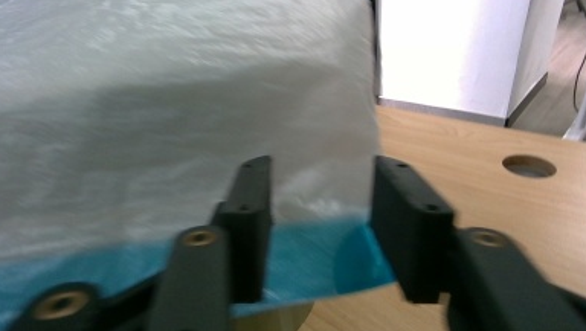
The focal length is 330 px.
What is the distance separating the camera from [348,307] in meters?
0.245

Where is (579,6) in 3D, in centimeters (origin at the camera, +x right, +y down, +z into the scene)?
(289.4, -160.6, 332.6)

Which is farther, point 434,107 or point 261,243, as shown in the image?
point 434,107

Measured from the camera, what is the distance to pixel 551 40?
1847mm

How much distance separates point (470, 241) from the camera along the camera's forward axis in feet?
0.218

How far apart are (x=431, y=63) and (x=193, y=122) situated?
1828mm

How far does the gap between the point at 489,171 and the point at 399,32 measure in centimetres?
157.7

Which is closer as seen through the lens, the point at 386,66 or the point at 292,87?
the point at 292,87

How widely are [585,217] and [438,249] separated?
1.024ft

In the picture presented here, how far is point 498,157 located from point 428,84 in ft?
5.018

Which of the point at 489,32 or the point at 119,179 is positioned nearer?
the point at 119,179

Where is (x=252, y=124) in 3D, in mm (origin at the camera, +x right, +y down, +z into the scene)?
(-15, -16, 125)

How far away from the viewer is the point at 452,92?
5.601 ft

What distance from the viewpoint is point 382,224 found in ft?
0.300

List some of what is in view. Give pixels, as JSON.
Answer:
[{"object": "blue hem", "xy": [307, 257]}]

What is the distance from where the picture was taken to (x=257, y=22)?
0.455ft

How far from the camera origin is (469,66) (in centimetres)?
160.0

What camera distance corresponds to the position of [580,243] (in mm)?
266
